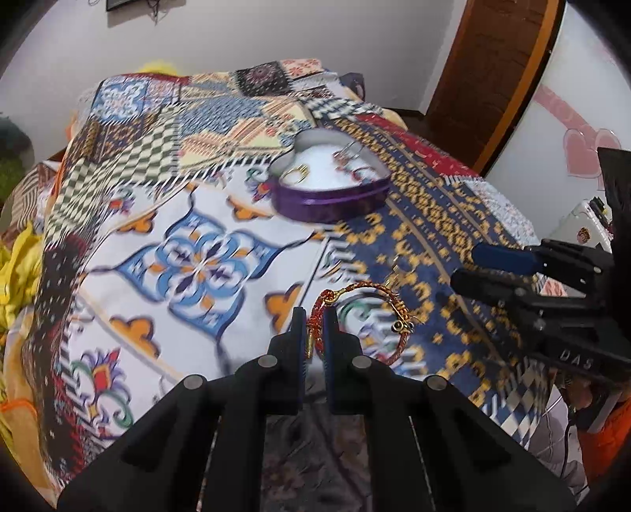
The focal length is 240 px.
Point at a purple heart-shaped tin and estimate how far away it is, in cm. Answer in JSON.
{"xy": [331, 197], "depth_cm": 17.3}
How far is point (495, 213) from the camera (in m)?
0.224
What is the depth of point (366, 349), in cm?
13.5
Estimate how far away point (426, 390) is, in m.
0.064
